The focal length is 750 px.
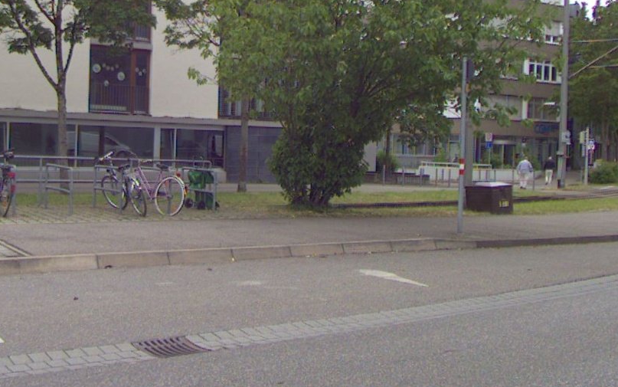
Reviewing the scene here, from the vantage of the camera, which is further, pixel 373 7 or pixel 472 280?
pixel 373 7

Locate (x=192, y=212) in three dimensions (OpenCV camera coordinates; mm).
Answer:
(-2050, 333, 13173)

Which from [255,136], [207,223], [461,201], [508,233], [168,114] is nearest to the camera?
[207,223]

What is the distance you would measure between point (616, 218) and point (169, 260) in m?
12.2

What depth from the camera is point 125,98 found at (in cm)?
2775

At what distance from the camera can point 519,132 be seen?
69838 mm

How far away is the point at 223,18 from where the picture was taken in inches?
572

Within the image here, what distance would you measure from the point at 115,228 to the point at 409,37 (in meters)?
5.89

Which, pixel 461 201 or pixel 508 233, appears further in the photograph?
pixel 461 201

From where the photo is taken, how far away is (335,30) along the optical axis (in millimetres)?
13156

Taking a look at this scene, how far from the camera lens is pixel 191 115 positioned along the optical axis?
2796 centimetres

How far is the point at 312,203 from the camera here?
1582 centimetres

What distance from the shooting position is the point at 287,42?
1291 cm

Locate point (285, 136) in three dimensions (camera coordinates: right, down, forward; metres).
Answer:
(-0.51, -1.13, 15.73)

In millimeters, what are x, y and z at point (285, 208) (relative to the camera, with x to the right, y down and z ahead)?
(-498, 277, 14830)

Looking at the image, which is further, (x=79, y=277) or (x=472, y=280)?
(x=472, y=280)

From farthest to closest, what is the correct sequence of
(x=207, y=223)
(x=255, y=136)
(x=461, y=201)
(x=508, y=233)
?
(x=255, y=136) → (x=461, y=201) → (x=508, y=233) → (x=207, y=223)

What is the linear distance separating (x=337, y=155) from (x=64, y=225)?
21.8ft

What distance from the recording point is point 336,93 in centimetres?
1444

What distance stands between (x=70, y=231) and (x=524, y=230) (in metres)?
8.37

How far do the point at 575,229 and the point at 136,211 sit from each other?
8254 millimetres

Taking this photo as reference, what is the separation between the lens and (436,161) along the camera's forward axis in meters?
61.9

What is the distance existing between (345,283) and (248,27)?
6.21m
